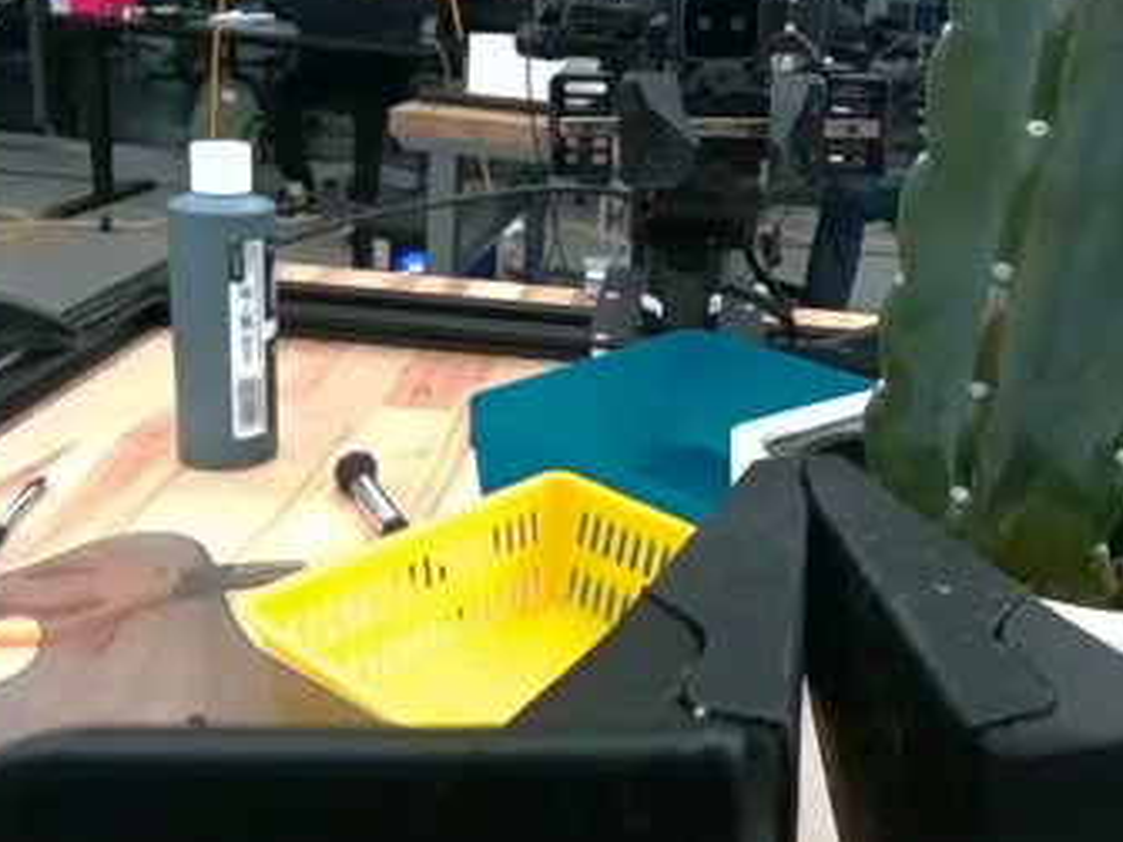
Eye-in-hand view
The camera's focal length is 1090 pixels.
In the photo, is the grey white-capped bottle further right or further left than the yellow basket near [440, 625]?
left

Locate the yellow basket near [440, 625] first; is the white cap near [216, 155] on its left or right side in the image?
left

Which direction on screen, down or up, brings the white cap near [216, 155] to the yellow basket near [440, 625]?
down

Image-space vertical direction needed to move the grey white-capped bottle onto the yellow basket near [440, 625]: up or down?
down

